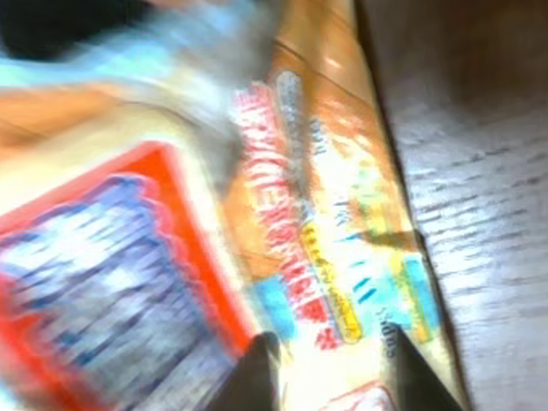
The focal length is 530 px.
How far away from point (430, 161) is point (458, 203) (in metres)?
0.013

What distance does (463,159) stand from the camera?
0.386 ft

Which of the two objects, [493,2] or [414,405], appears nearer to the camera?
[414,405]

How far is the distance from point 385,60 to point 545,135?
1.50 inches

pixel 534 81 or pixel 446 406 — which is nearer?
pixel 446 406

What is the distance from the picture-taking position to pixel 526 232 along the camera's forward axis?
120 mm

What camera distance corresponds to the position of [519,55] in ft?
0.335

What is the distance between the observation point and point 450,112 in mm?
113

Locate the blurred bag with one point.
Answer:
(126, 262)

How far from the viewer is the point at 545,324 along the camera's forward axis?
130mm

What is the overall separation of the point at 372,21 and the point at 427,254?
0.060m

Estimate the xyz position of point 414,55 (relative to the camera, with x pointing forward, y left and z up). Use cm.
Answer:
(11.0, -3.1, 3.3)

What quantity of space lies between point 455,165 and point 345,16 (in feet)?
0.138

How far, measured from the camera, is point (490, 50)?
0.341 feet

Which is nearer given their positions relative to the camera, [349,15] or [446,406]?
[446,406]

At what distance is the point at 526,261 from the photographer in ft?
0.406

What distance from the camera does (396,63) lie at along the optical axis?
11.3cm

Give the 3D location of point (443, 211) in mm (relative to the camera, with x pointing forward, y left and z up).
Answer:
(126, -42, -1)
